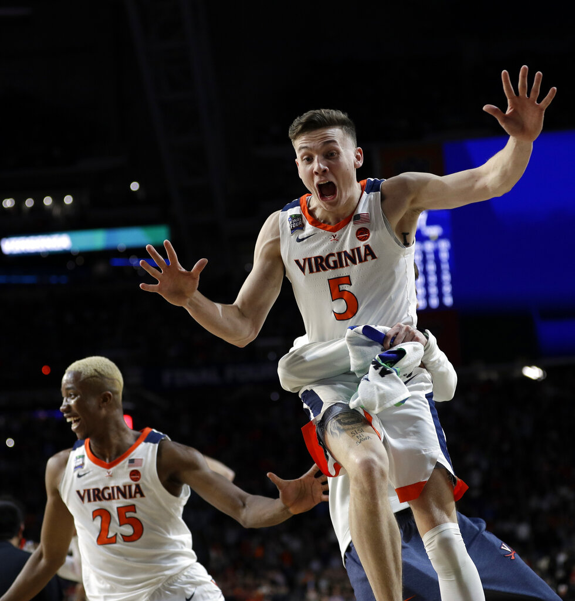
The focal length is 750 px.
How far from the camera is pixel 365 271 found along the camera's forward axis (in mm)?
3748

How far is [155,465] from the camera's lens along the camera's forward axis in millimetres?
4488

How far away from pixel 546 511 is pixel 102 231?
14.6m

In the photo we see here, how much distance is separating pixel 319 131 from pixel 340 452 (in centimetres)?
160

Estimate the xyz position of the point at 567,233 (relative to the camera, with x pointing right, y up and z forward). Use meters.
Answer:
(5.43, 1.30, 14.52)

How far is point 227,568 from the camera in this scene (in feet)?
51.0

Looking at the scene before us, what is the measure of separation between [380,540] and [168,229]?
65.8 feet

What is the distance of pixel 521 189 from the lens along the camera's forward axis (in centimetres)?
1455

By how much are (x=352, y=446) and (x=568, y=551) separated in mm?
12384

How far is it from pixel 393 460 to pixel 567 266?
12.2 m

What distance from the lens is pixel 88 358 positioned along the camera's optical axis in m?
4.82

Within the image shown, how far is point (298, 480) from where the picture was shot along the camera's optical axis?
3828 mm

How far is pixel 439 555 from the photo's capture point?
3.34m

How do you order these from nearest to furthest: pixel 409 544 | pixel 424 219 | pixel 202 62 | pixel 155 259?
pixel 155 259
pixel 409 544
pixel 424 219
pixel 202 62

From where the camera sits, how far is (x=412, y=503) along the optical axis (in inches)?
138

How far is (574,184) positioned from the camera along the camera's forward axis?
47.5 feet

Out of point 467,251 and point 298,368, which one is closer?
point 298,368

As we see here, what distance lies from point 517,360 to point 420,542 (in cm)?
1138

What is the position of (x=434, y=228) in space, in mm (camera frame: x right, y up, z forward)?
(2829, 1383, 14391)

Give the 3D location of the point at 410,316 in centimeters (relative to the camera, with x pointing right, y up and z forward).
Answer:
(63, -8, 381)

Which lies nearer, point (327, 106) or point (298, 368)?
point (298, 368)

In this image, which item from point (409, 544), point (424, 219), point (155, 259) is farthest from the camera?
point (424, 219)

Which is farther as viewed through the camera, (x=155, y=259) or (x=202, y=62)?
(x=202, y=62)
